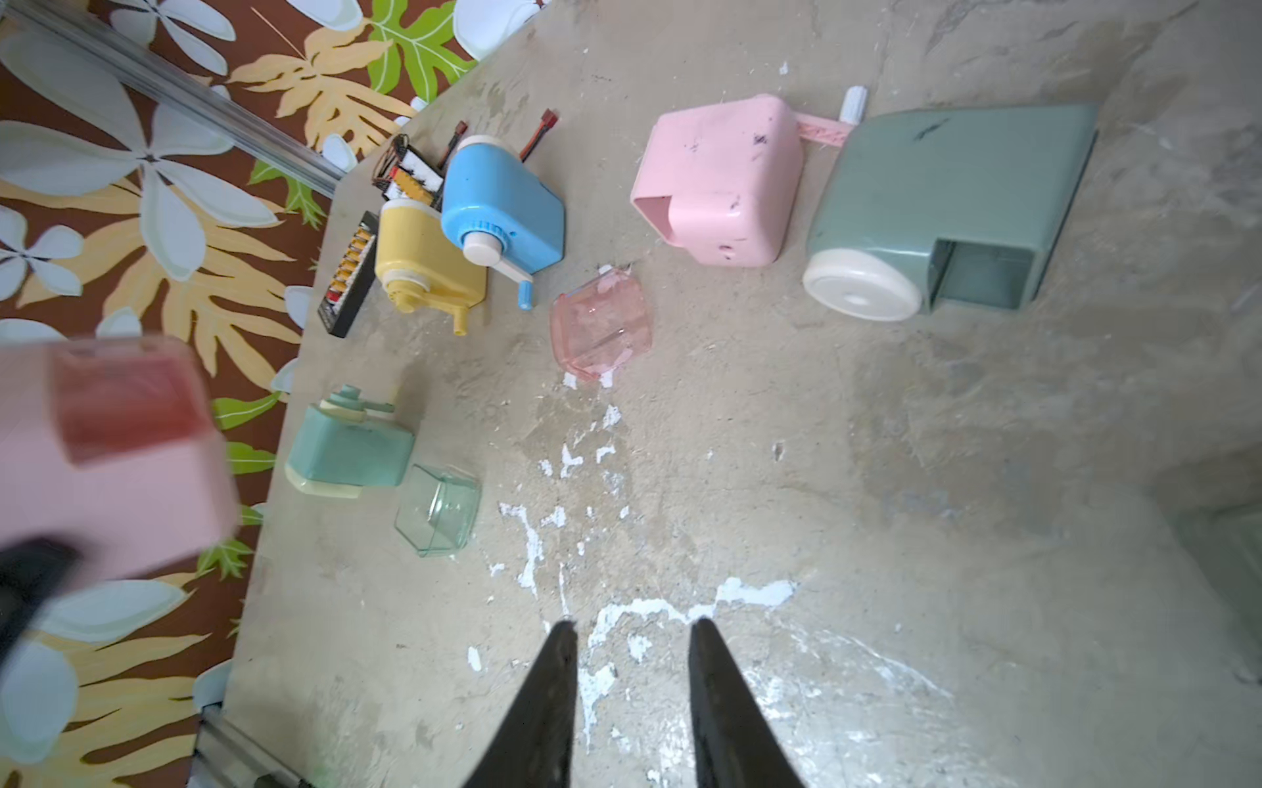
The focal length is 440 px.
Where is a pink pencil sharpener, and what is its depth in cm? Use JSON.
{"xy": [720, 168], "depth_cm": 22.1}
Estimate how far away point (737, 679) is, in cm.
7.7
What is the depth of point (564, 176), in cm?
38.3
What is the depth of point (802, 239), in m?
0.247
